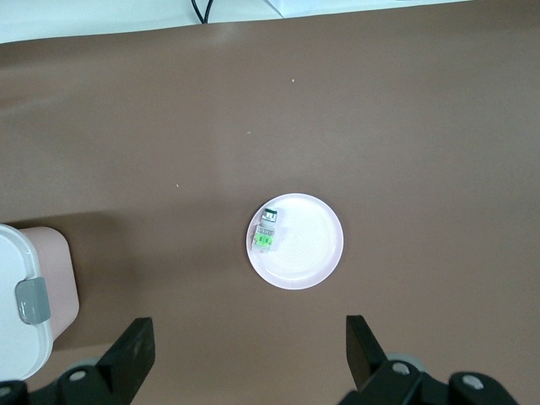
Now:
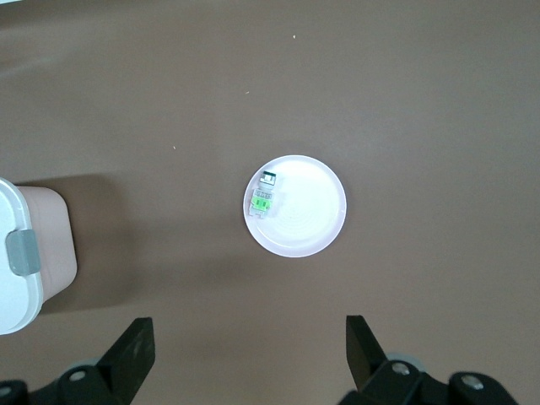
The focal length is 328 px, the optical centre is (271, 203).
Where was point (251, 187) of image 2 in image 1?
[254, 224]
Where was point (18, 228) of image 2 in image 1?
[28, 276]
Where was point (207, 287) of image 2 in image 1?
[210, 319]
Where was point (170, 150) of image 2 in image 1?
[173, 188]
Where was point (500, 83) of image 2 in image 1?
[480, 125]
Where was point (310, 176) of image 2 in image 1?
[309, 212]
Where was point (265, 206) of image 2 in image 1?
[267, 242]
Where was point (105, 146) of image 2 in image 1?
[108, 184]
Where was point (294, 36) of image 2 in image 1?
[292, 80]
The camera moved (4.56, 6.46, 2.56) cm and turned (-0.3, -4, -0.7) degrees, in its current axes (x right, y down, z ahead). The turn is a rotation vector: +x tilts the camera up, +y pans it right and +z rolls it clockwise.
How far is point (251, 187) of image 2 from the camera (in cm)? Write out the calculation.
Match in image 1: (254, 224)
Lens distortion: small
Without the rotation = (254, 224) rotated by (0.3, 4, 0.7) degrees = (277, 222)
Disparity in y = 222 - 187 = 35 px
Pixels from centre = 222 - 203 = 19 px
Depth = (focal length * move down - pixels from centre * move ahead) / disparity = (328 * 6.46 - 19 * 2.56) / 35 = (2118.88 - 48.64) / 35 = 2070.24 / 35 = 59.1 cm
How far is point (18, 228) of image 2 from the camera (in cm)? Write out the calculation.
Match in image 1: (28, 276)
Lens distortion: small
Without the rotation = (28, 276) rotated by (0.3, 4, 0.7) degrees = (61, 268)
Disparity in x = 61 - 18 = 43 px
Pixels from centre = 61 - 271 = -210 px
Depth = (focal length * move right - pixels from centre * move ahead) / disparity = (328 * 4.56 - (-210) * 2.56) / 43 = (1495.68 - (-537.6)) / 43 = 2033.28 / 43 = 47.3 cm
